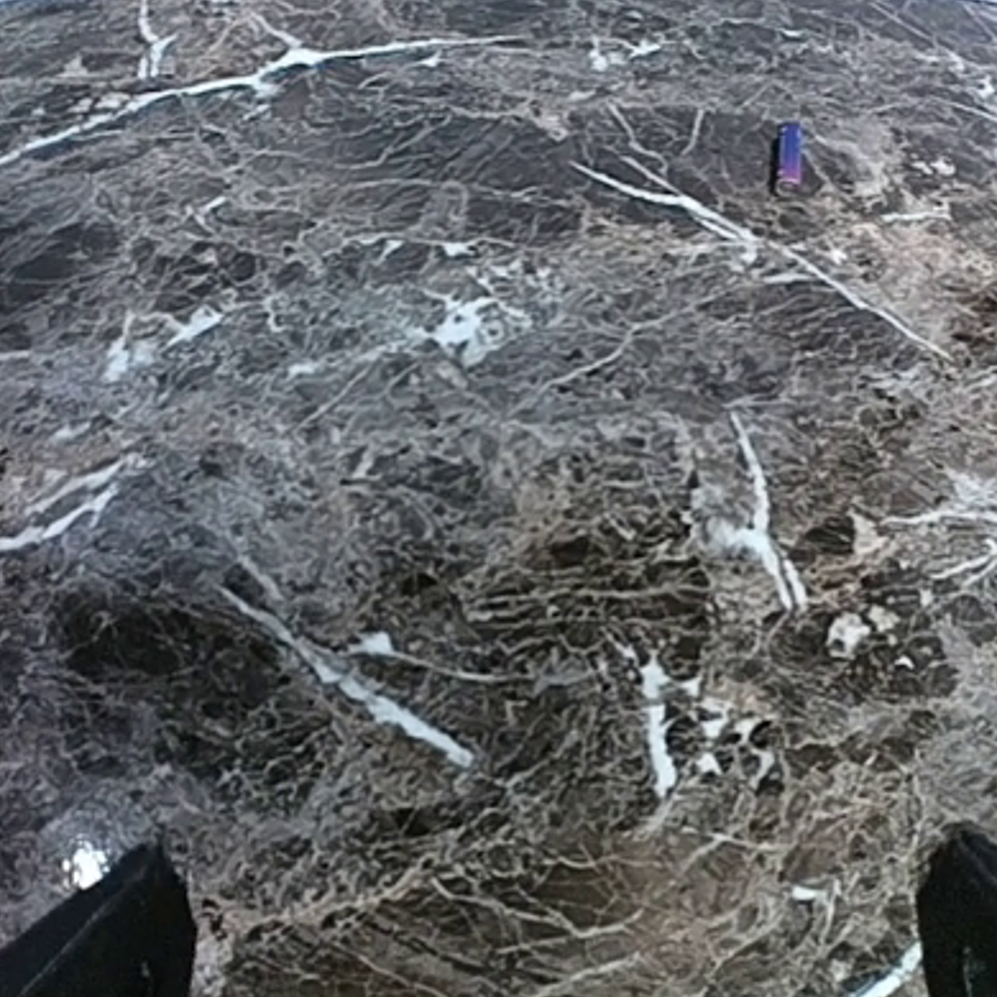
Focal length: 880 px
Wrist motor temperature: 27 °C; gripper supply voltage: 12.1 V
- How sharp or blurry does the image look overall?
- Somewhat soft and blurry
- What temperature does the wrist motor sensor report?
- The wrist motor temperature is 27 °C.
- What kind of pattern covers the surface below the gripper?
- Marble-like, with pale veins
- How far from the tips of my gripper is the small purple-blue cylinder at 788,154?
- 33.6 centimeters
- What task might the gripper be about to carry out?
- Possibly picking up the small object
